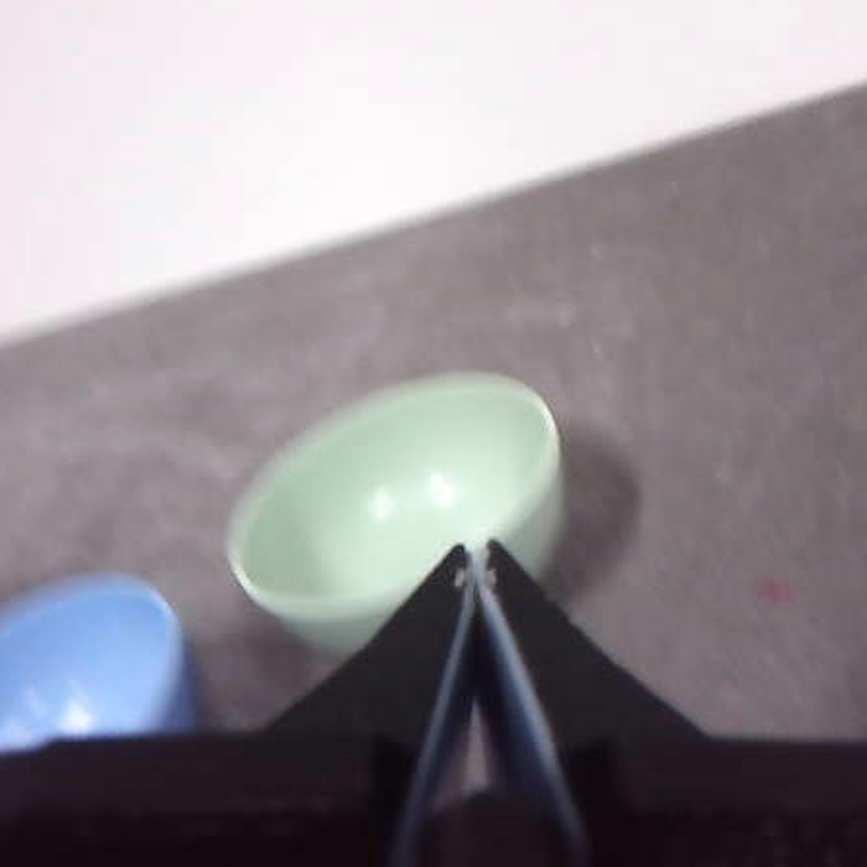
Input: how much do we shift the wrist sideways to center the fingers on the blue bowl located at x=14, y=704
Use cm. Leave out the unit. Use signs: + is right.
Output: -18.7
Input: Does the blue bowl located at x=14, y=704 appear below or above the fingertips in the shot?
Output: below
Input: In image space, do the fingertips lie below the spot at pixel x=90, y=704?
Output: no
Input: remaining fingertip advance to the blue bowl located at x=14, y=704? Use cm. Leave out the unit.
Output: 17.3
